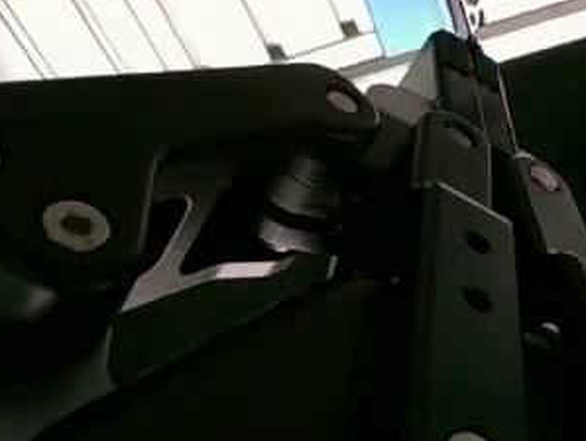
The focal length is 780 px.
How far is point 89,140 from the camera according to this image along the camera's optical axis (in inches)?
3.38

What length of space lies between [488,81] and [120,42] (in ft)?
0.942

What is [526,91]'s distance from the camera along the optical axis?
127.5 centimetres

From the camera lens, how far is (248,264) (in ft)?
0.359

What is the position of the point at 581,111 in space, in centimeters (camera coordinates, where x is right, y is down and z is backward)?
(49.6, -18.6, -128.1)

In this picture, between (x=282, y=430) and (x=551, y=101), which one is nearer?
(x=282, y=430)

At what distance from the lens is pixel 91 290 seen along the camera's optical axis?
7.3 cm

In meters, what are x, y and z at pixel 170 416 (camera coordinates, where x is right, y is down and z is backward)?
(-0.010, 0.016, -0.069)

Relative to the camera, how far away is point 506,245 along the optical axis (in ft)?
0.317

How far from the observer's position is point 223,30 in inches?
15.13

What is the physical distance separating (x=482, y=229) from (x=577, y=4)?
288 millimetres

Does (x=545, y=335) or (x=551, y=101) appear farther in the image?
(x=551, y=101)

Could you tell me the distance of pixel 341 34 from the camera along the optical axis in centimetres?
37.4

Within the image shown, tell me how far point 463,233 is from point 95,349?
0.043 meters

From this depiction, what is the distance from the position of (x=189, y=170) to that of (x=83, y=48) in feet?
1.089

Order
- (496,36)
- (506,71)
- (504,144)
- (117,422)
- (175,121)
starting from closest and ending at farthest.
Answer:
(117,422)
(175,121)
(504,144)
(496,36)
(506,71)

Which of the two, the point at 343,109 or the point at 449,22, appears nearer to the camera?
the point at 343,109

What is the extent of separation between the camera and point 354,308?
0.088 meters

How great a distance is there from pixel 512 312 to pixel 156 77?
52mm

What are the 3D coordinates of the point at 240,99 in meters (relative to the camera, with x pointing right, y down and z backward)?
(-0.007, -0.016, -0.104)

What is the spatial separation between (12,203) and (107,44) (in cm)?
34.4

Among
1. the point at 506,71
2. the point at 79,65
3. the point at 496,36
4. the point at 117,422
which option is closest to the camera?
the point at 117,422

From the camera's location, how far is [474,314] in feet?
0.270
